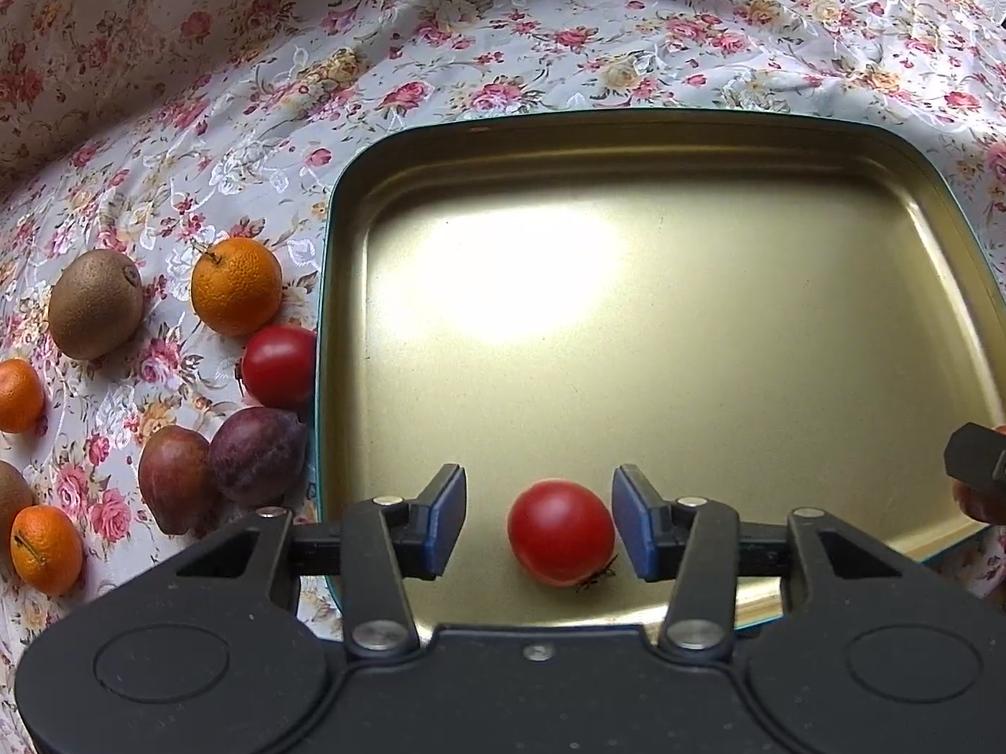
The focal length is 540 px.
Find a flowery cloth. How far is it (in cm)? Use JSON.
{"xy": [182, 60], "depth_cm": 28.6}
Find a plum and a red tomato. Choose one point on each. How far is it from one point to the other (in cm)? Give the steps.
Plum: at (258, 446), depth ~ 16.7 cm
Red tomato: at (561, 530), depth ~ 15.8 cm
Offset across the image ~ 10.8 cm
Depth offset = 16.7 - 15.8 = 0.9 cm
Straight-line distance = sqrt(offset across the image**2 + depth offset**2) = sqrt(10.8**2 + 0.9**2) = 10.8 cm
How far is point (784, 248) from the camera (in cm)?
23.2
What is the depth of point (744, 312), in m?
0.219
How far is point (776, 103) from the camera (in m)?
0.272
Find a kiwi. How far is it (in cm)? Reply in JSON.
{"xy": [98, 296], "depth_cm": 18.1}
